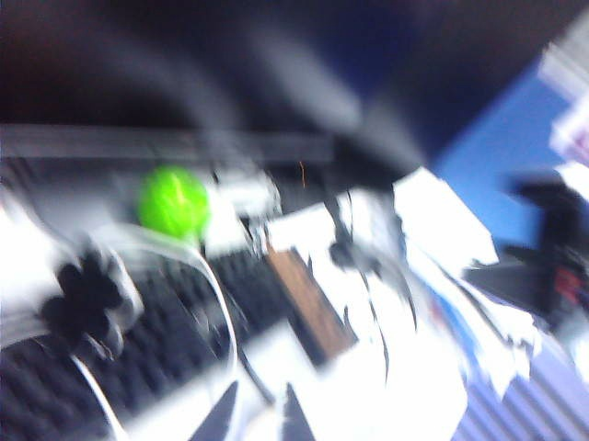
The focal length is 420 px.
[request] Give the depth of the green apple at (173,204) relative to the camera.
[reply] 47.5 centimetres
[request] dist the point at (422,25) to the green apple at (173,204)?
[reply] 38.8 centimetres
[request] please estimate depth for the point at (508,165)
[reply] 83.0 centimetres
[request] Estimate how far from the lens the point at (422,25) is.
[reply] 54.1 centimetres
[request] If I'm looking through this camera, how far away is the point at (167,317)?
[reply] 41.9 centimetres
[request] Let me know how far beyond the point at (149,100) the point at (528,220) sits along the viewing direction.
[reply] 46.0 centimetres
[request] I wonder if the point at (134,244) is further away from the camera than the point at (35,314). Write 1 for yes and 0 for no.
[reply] 1
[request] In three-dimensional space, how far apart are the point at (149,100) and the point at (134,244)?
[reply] 19.1 centimetres
